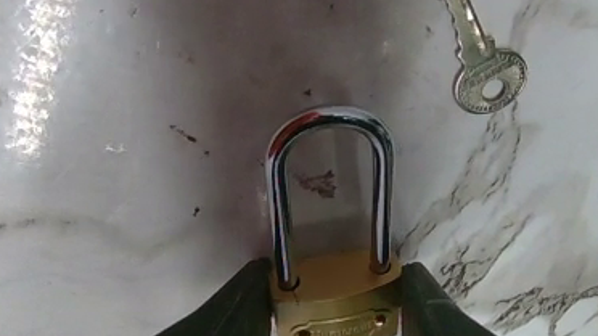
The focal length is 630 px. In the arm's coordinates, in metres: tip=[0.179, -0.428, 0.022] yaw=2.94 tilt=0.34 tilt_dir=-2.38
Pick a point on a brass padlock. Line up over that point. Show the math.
Brass padlock: at (338, 304)
Where the gripper would land: (335, 270)
Gap right in the image ≈ -0.001 m
Gap up in the image ≈ 0.002 m
Image right, in the arm's axes = (cos(yaw), sin(yaw)) = (cos(2.94), sin(2.94)) = (-0.980, 0.200)
Image up, in the arm's axes = (-sin(yaw), cos(yaw)) = (-0.200, -0.980)
Move = gap right · image right + gap up · image up = -0.001 · (-0.980, 0.200) + 0.002 · (-0.200, -0.980) = (0.001, -0.002) m
New position = tip + move = (0.179, -0.428) + (0.001, -0.002) = (0.180, -0.430) m
Distance to move = √(0.001² + (-0.002)²) = 0.002 m
Lined up to begin with (within 0.02 m)? 0.002 < 0.02, so yes
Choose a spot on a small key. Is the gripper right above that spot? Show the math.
Small key: at (492, 74)
Where the gripper would land: (335, 270)
Gap right in the image ≈ 0.035 m
Gap up in the image ≈ 0.046 m
Image right, in the arm's axes = (cos(yaw), sin(yaw)) = (cos(2.94), sin(2.94)) = (-0.980, 0.200)
Image up, in the arm's axes = (-sin(yaw), cos(yaw)) = (-0.200, -0.980)
Move = gap right · image right + gap up · image up = 0.035 · (-0.980, 0.200) + 0.046 · (-0.200, -0.980) = (-0.044, -0.038) m
New position = tip + move = (0.179, -0.428) + (-0.044, -0.038) = (0.135, -0.466) m
Distance to move = √((-0.044)² + (-0.038)²) = 0.058 m
Lined up (within 0.02 m)? 0.058 ≥ 0.02, so no
